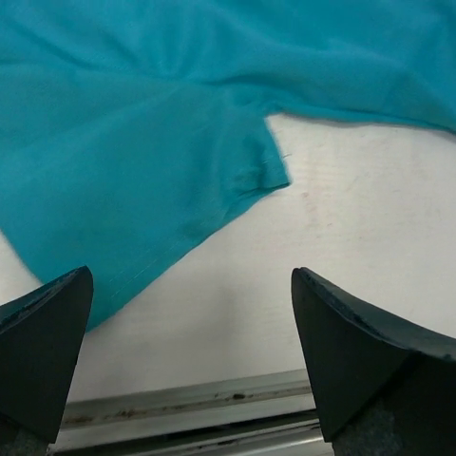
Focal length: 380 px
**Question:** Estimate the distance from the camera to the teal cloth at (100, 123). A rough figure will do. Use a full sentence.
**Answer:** By my estimate, the teal cloth is 187 millimetres from the camera.

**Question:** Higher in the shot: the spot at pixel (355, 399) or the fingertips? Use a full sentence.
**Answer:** The fingertips are higher in the shot.

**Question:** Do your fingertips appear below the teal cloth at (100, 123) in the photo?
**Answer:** Yes.

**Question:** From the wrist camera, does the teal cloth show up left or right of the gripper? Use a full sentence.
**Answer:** Relative to the gripper, the teal cloth is on the left.

